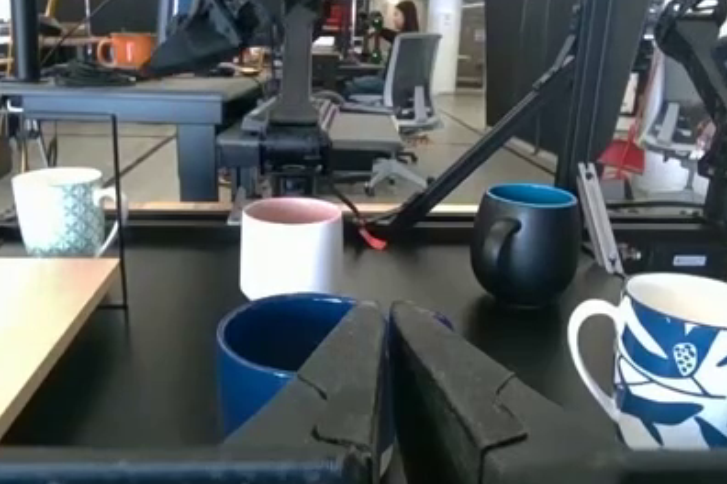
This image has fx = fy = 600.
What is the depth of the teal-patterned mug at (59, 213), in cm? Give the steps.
True size ≈ 7.8 cm
Edge pixels: (19, 218), (101, 208)
Size in pixels = sqrt((101 - 19)^2 + (218 - 208)^2) = 83 px
Distance from the camera = focal length * true size / size in pixels = 600 * 7.8 / 83 = 56.4 cm
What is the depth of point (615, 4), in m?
0.680
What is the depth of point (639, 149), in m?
3.542
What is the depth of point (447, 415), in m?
0.069
